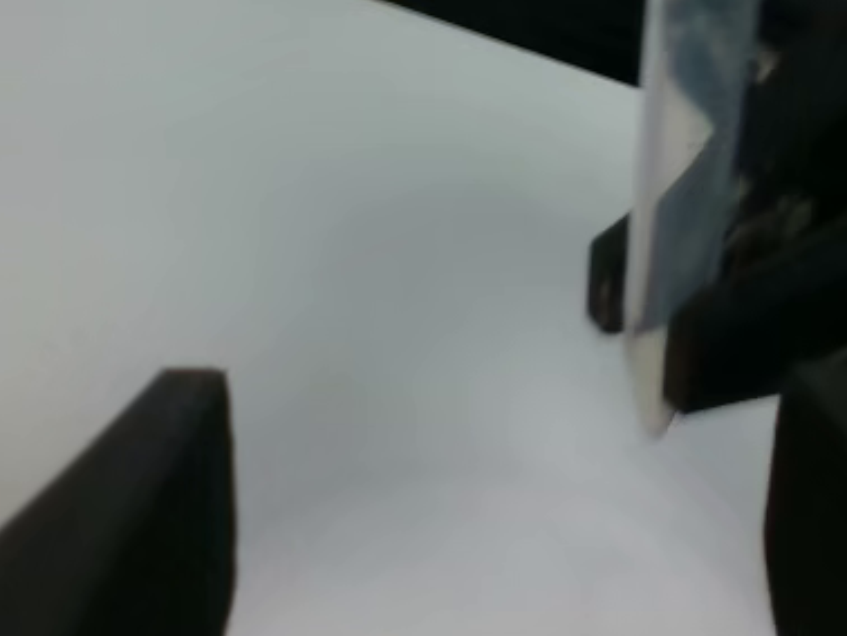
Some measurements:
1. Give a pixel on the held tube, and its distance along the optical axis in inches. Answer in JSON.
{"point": [700, 104], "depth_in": 8}
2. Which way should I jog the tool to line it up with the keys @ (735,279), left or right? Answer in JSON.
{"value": null}
